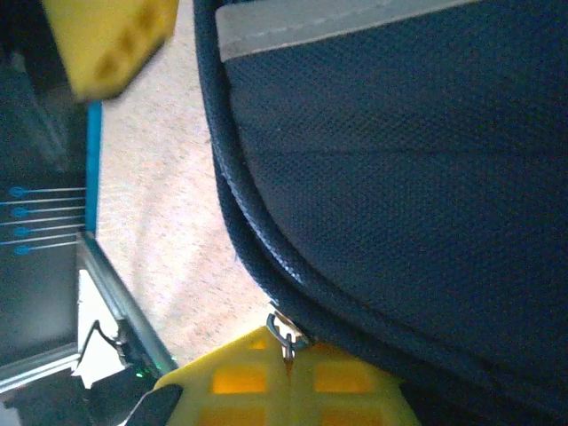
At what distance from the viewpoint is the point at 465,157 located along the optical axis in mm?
68

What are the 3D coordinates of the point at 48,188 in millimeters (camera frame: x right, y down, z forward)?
(-387, -46, 561)

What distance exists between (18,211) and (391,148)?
25.69 inches

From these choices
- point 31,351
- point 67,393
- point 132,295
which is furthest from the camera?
point 31,351

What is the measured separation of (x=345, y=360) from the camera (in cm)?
7.2

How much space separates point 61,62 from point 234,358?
0.395 feet

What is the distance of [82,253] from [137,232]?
261 millimetres

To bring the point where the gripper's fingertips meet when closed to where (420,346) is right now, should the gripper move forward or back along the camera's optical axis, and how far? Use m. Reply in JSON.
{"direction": "back", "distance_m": 0.023}

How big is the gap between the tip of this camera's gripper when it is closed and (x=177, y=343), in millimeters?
339

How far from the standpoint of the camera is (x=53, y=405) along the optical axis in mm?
368

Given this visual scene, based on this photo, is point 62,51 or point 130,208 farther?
point 130,208

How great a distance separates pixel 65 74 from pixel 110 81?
0.01 m

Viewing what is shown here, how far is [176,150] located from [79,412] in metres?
0.30

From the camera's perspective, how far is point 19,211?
55.0 cm

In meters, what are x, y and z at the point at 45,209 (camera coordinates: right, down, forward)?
(-0.399, -0.013, 0.573)

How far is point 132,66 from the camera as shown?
0.13 m

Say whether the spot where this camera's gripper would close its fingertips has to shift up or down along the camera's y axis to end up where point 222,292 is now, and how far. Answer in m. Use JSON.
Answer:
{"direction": "down", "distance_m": 0.034}

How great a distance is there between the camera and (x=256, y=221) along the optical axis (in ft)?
0.28

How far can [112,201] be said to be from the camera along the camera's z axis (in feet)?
1.60

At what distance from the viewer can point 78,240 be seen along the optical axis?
631 millimetres

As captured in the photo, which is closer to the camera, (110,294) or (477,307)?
(477,307)

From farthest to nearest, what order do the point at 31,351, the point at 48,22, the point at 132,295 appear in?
the point at 31,351
the point at 132,295
the point at 48,22

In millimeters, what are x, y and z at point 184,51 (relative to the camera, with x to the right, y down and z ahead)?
(-91, -149, 310)

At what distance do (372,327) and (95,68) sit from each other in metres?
0.12

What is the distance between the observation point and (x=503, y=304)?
0.07 meters

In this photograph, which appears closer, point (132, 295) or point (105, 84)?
point (105, 84)

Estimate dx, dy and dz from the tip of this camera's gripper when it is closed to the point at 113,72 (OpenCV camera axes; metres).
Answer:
(-0.065, -0.088, 0.033)
